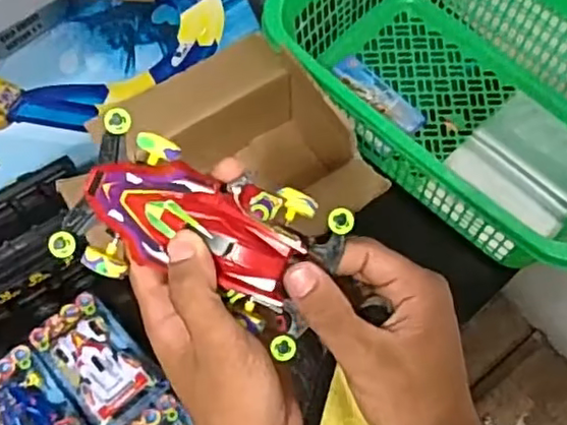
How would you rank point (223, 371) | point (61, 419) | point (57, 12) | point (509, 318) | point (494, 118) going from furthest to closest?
point (509, 318), point (494, 118), point (57, 12), point (61, 419), point (223, 371)

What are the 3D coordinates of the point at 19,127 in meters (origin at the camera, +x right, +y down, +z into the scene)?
(-0.372, -0.119, 0.927)

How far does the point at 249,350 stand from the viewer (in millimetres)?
315

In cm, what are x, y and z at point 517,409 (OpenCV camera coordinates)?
(57.2, 48.1, 154.4)

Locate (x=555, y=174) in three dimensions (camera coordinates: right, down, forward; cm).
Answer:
(41.7, -5.8, 97.7)

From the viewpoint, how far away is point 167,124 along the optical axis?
0.909 m

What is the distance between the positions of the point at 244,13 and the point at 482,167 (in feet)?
1.522

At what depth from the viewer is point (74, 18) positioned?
92.2cm

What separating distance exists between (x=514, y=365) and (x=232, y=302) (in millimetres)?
1459

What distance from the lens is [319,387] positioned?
0.362 meters

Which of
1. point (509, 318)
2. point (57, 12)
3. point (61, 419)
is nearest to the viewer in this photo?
point (61, 419)

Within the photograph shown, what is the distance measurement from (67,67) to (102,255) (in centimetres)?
67.7

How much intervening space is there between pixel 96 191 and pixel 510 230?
54.4cm

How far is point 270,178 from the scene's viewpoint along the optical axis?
104.7 cm

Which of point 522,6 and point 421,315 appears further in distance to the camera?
point 522,6

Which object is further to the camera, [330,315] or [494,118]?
[494,118]

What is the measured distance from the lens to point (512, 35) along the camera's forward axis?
3.416ft

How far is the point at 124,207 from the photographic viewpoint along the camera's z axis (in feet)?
1.091

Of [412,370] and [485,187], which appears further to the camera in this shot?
[485,187]

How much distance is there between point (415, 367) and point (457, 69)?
32.33 inches

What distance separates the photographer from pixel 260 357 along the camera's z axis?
1.045ft

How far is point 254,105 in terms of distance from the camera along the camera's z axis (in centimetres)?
93.7

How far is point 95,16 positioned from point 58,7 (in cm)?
5.2
